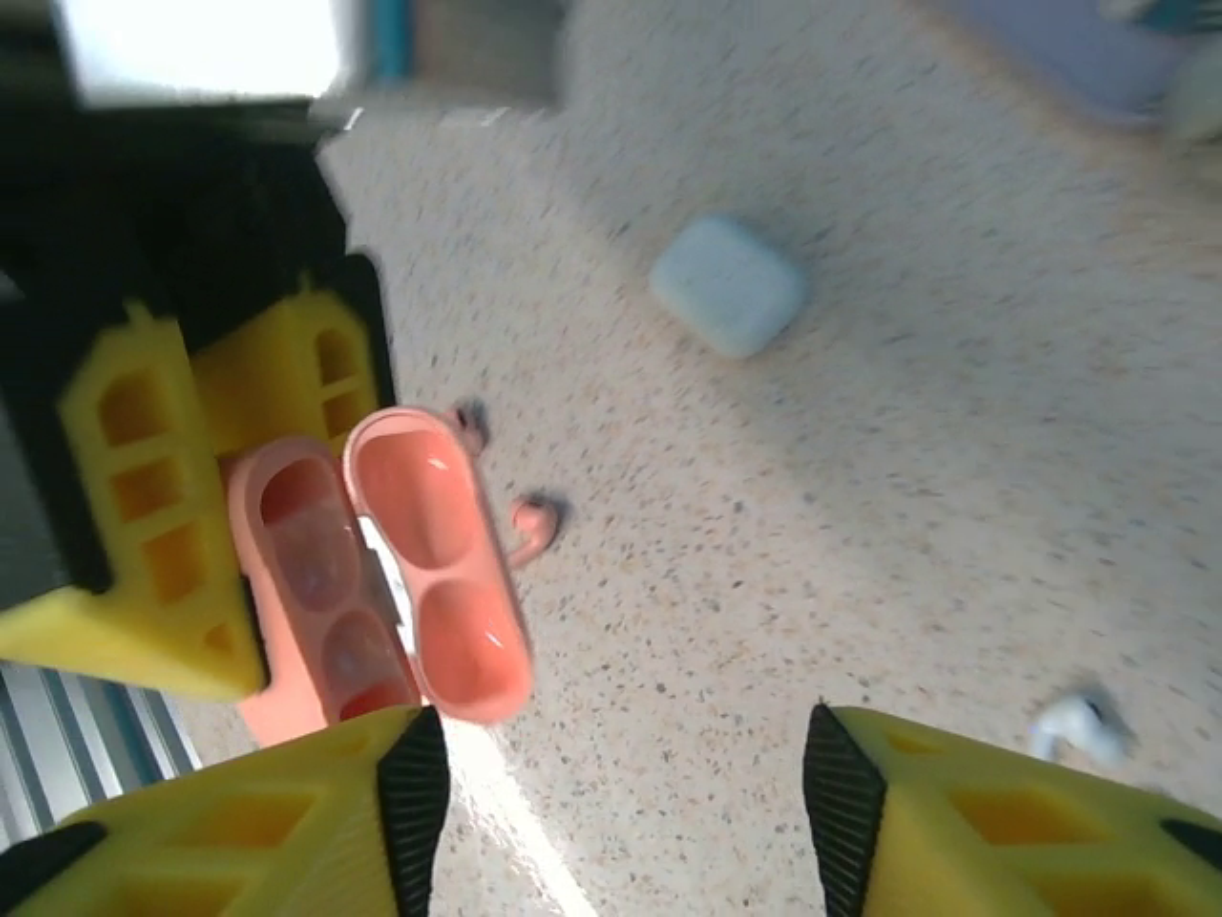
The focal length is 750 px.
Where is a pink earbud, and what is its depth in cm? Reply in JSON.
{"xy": [537, 516], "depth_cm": 29.7}
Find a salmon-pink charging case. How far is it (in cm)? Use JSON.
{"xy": [371, 558], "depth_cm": 12.9}
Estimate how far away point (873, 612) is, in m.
0.266
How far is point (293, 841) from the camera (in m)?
0.060
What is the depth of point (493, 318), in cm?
34.0
